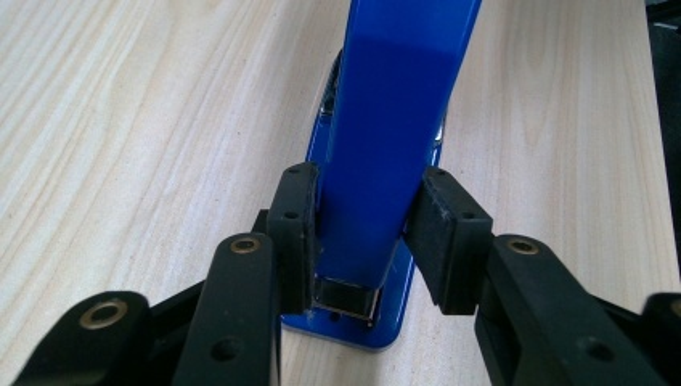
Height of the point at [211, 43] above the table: 0.0 inches
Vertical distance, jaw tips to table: 1.5 inches
